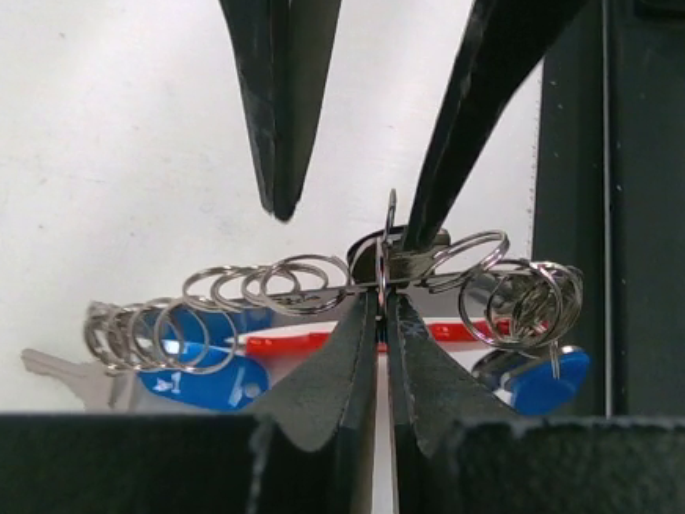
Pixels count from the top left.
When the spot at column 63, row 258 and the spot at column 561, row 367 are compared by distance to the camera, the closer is the spot at column 561, row 367.
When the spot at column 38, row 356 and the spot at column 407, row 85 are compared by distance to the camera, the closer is the spot at column 38, row 356.
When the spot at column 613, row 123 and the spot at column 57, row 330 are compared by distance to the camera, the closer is the spot at column 57, row 330.
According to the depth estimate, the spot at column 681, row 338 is twenty-four centimetres from the camera.
